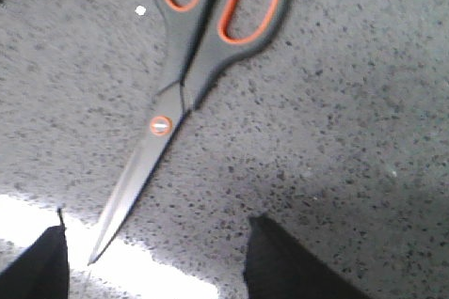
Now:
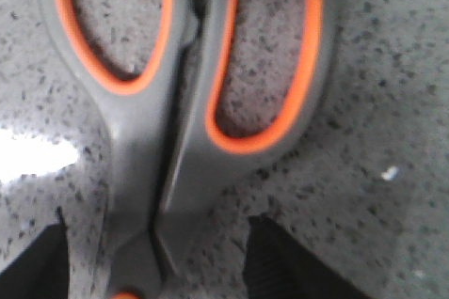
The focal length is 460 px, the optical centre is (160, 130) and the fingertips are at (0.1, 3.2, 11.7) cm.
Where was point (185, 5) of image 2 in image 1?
out of view
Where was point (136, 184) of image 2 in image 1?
[177, 57]
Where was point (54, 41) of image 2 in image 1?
out of view
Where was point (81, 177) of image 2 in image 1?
[150, 60]
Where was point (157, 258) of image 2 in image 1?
[181, 97]
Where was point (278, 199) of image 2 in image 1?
[254, 81]
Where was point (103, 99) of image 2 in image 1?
[168, 13]
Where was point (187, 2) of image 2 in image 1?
out of view
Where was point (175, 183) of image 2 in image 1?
[198, 57]
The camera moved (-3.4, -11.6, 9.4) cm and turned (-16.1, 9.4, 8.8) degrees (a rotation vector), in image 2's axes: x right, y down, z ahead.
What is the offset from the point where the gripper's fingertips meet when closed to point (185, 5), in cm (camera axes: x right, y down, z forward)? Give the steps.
Match in image 1: out of view, so can't triangulate
Depth ≈ 11.8 cm
Right of the camera = (x − centre x) × depth / focal length = (185 − 160) × 11.8 / 460 = 0.6 cm
Down from the camera = (y − centre y) × depth / focal length = (5 − 130) × 11.8 / 460 = -3.2 cm
Offset = (right, down, depth) − fingertips = (0.6, -3.2, 11.8) − (0.1, 3.2, 11.7) = (0.5, -6.4, 0.1) cm
Would the fingertips close on that exact spot? no
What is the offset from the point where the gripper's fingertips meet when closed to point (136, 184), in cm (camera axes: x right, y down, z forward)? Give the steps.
Match in image 1: (177, 57)
Lens distortion: small
Corrected for the turn = (177, 57) rotated by (16.1, -9.4, -8.8) degrees = (76, -83)
Parallax in y = -83 − 184 = -267 px
Pixels from centre = -83 − 130 = -213 px
Depth = (focal length × move down − pixels from centre × move ahead) / parallax = (460 × (-11.6) − (-213) × 9.4) / (-267) = (-5336 − (-2002.2)) / (-267) = -3333.8 / (-267) = 12.5 cm
Right of the camera = (x − centre x) × depth / focal length = (136 − 160) × 12.5 / 460 = -0.7 cm
Down from the camera = (y − centre y) × depth / focal length = (184 − 130) × 12.5 / 460 = 1.5 cm
Offset = (right, down, depth) − fingertips = (-0.7, 1.5, 12.5) − (0.1, 3.2, 11.7) = (-0.8, -1.7, 0.8) cm
Would the fingertips close on that exact spot? maybe
